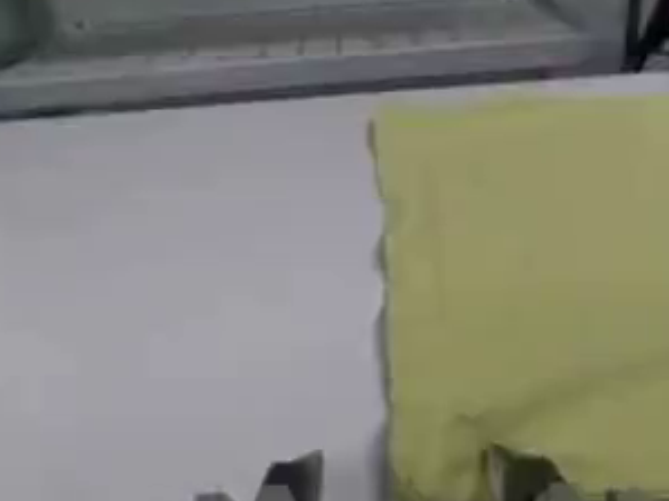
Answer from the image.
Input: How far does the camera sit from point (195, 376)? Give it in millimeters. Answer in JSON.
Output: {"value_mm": 296}
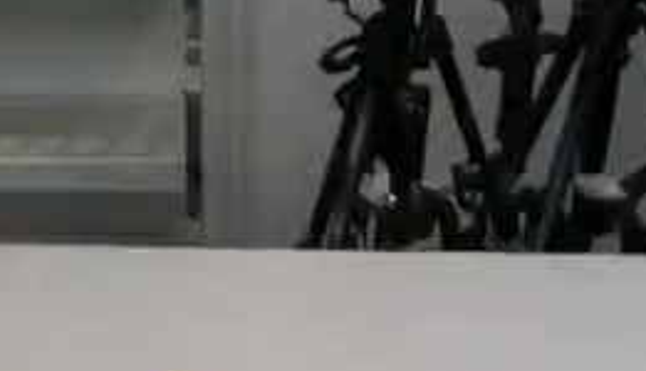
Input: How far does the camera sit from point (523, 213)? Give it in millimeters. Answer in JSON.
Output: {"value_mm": 1147}
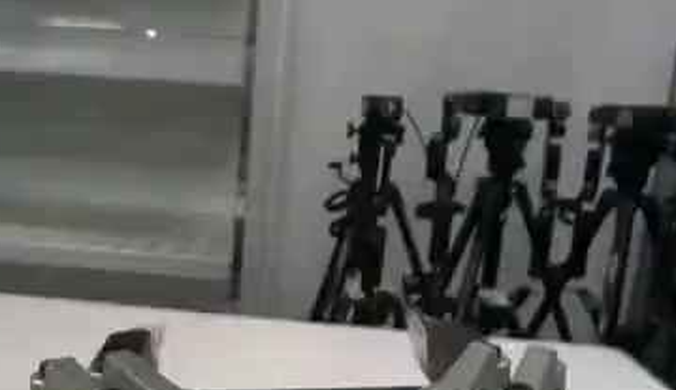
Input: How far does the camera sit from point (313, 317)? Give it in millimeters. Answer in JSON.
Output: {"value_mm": 1544}
